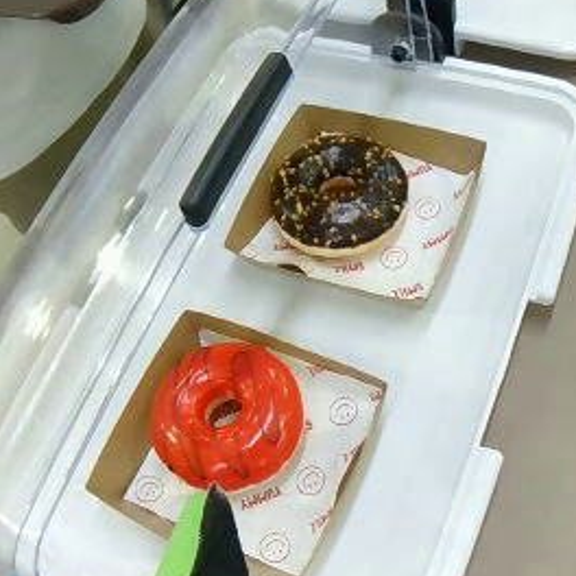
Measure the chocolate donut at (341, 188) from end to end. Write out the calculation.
Physical size ≈ 9.1 cm
Endpoints: (271, 195), (406, 195)
Size in the image = 406 - 271 = 135 px
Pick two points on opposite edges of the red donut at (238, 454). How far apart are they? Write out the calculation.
Physical size ≈ 9.0 cm
Endpoints: (151, 416), (302, 416)
Size in the image = 302 - 151 = 151 px
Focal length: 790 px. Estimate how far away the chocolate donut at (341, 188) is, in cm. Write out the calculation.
Distance from the camera = focal length · physical size / size in the image = 790 · 9.1 / 135 = 53.3 cm
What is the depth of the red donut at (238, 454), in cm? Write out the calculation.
Distance from the camera = focal length · physical size / size in the image = 790 · 9.0 / 151 = 47.1 cm
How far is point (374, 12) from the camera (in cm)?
63.0
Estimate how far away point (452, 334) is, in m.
0.487
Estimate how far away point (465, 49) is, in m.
0.618
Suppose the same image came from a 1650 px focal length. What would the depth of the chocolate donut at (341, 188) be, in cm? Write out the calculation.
Distance from the camera = focal length · physical size / size in the image = 1650 · 9.1 / 135 = 111.2 cm
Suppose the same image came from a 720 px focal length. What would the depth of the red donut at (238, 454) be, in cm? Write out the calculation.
Distance from the camera = focal length · physical size / size in the image = 720 · 9.0 / 151 = 42.9 cm
